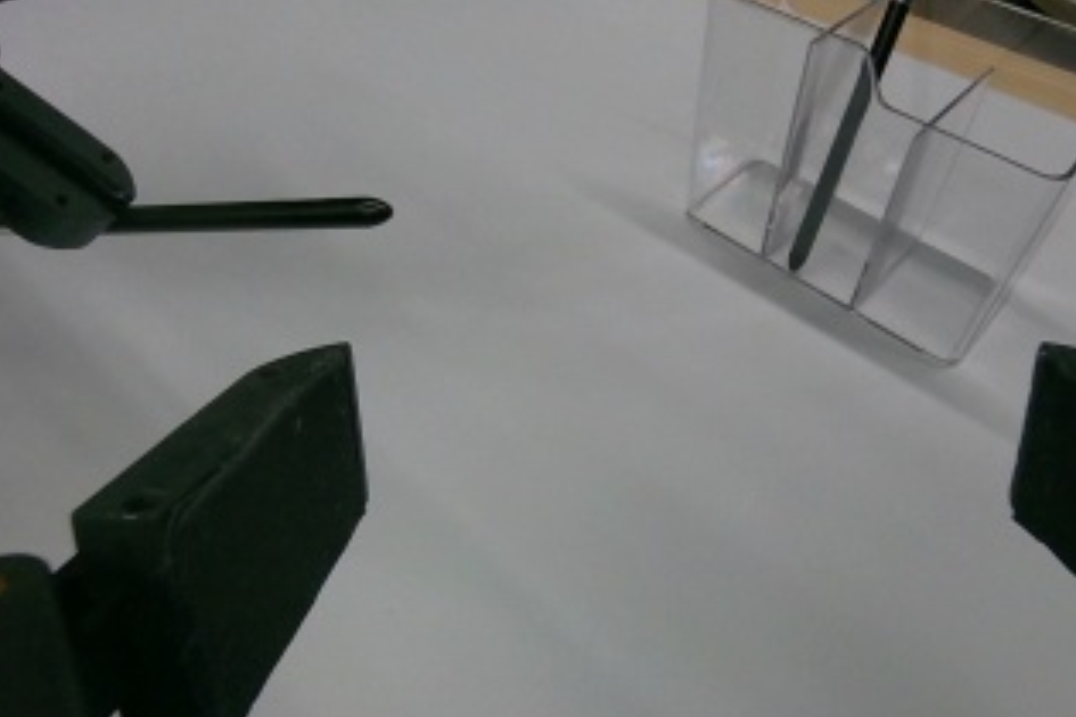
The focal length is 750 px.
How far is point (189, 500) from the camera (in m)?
0.061
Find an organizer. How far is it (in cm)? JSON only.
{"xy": [1002, 93], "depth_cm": 25.8}
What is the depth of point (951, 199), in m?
0.229
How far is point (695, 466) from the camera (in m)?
0.240
